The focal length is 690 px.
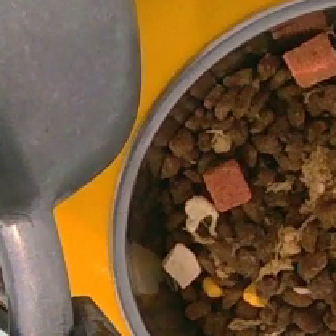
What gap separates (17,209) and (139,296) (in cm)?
10.0

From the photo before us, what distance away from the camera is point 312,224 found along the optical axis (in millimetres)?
217

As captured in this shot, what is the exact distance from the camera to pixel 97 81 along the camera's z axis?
12.3cm

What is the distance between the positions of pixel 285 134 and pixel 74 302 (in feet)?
0.350

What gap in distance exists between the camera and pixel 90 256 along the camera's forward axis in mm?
207

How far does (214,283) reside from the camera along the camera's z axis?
0.231m

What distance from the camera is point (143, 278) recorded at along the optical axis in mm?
219

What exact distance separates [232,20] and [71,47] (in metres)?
0.084

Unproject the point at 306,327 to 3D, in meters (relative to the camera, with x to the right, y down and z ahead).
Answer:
(0.042, 0.050, 0.223)

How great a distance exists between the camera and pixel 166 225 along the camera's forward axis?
0.230m

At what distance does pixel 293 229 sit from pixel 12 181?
12.0cm

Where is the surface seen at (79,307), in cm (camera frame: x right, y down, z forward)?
(-1.7, 2.6, 12.9)

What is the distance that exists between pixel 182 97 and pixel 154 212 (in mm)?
39

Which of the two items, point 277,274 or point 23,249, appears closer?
point 23,249

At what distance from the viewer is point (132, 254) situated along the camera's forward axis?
0.698ft

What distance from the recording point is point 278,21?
0.637 ft

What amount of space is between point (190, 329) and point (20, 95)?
137 mm

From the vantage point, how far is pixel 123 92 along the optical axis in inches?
4.97

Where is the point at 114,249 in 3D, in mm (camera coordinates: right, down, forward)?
(-16, 24, 203)
